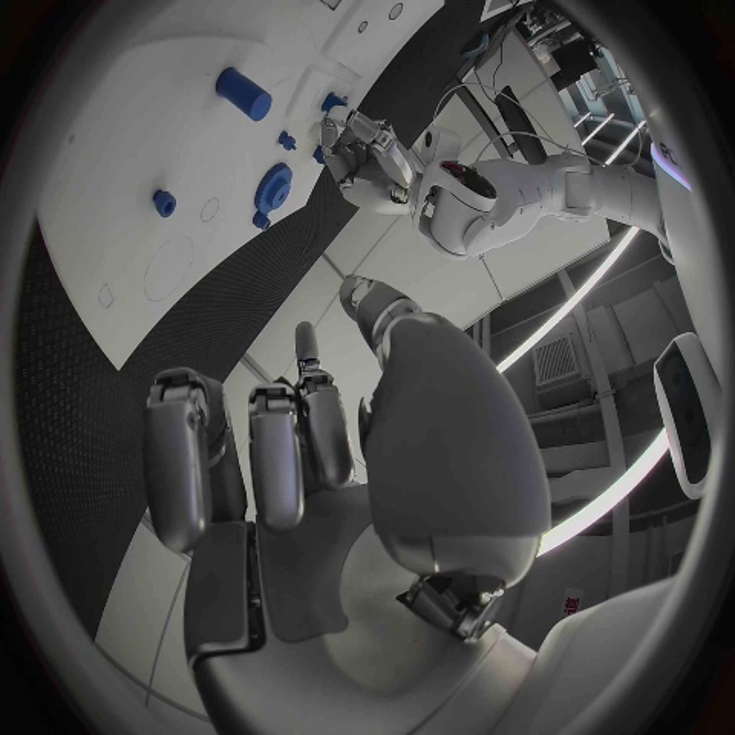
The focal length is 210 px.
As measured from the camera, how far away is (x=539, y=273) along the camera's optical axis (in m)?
1.186

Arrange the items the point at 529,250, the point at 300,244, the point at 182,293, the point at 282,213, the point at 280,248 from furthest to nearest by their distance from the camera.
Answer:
the point at 529,250 > the point at 300,244 > the point at 280,248 > the point at 282,213 > the point at 182,293

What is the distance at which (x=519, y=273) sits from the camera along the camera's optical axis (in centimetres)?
123.6

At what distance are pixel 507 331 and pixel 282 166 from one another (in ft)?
12.443

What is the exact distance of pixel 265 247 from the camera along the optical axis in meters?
0.370

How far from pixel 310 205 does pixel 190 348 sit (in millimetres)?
361

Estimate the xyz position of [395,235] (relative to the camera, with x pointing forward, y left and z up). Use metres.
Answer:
(1.336, -0.239, 0.752)

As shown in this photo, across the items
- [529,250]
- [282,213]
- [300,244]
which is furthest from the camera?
[529,250]

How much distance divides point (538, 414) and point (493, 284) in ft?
5.294

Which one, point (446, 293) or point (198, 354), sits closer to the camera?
point (198, 354)

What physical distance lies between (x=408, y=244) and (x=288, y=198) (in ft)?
4.098

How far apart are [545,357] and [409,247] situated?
6.400ft

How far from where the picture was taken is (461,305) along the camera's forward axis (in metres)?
1.405

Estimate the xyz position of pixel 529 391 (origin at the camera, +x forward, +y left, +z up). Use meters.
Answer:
(2.199, -2.201, -0.247)

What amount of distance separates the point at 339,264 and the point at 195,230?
4.245 ft

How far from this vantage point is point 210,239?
18.6cm

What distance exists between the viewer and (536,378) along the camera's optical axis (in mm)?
1851

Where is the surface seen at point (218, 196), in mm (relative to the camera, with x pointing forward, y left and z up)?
(153, 147, 140)

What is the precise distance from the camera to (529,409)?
2.204 m

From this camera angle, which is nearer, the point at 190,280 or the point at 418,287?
the point at 190,280

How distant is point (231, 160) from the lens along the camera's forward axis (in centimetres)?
13.5

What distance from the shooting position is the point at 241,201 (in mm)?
193

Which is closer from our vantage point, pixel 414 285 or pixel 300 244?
pixel 300 244
